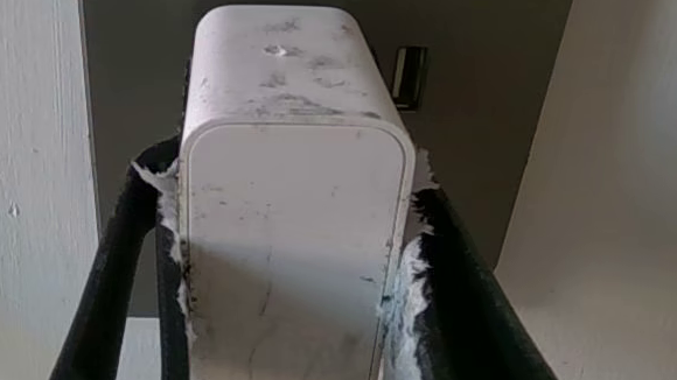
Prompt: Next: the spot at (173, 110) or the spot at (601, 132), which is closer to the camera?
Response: The spot at (173, 110) is closest.

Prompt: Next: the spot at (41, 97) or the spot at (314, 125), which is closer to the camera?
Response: The spot at (314, 125) is closest.

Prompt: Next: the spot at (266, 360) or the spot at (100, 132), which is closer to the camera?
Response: The spot at (266, 360) is closest.

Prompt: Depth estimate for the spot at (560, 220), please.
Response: The spot at (560, 220) sits about 19.1 centimeters away.

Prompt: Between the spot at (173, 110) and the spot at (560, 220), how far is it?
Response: The distance is about 9.8 centimeters.

